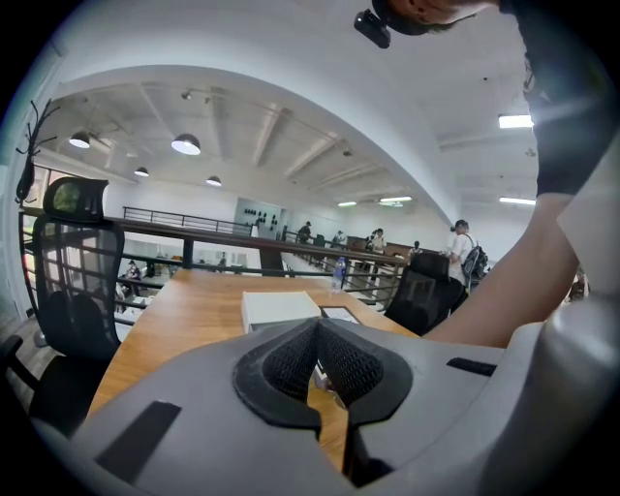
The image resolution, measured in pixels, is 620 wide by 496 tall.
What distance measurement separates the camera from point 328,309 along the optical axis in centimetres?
65.7

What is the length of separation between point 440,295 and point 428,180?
7.257 feet

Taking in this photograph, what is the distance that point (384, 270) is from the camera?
263.3 cm

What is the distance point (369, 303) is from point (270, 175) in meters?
6.145

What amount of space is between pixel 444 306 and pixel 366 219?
5696 mm

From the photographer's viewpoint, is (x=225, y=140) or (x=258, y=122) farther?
(x=225, y=140)

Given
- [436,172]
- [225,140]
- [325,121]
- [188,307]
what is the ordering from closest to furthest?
[188,307]
[325,121]
[436,172]
[225,140]

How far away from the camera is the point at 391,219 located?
5375 millimetres

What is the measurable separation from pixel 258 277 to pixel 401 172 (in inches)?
83.56

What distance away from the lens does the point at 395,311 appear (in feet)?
3.480

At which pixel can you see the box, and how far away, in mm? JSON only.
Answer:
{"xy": [280, 308], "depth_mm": 466}

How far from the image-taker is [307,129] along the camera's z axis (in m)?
3.192

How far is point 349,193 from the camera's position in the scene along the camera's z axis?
5.889 meters

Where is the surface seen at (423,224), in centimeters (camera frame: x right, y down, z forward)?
(396.1, -83.0, 454.1)

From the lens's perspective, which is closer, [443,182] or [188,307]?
[188,307]

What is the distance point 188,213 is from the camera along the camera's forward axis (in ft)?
15.315

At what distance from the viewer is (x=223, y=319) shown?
1.382 feet

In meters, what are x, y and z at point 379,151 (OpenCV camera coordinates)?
(0.735, -1.081, 1.402)
